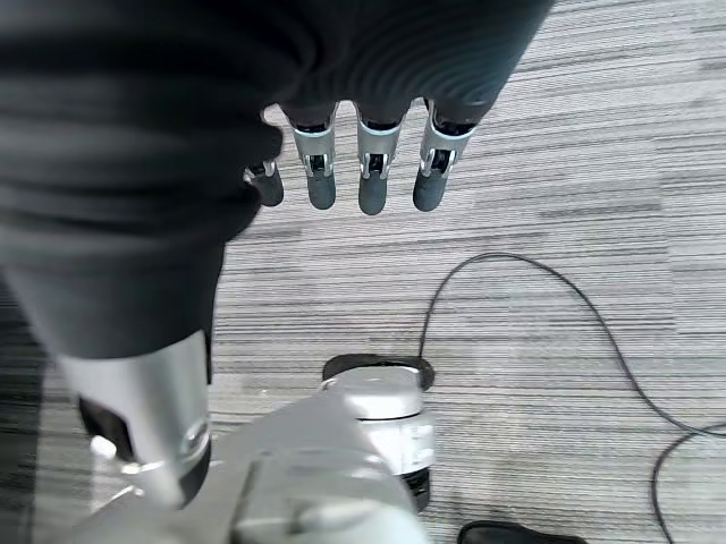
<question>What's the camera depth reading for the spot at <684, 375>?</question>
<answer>~513 mm.</answer>
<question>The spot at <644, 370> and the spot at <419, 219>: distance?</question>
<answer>~405 mm.</answer>
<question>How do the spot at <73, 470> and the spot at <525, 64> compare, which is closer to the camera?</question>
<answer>The spot at <525, 64>.</answer>
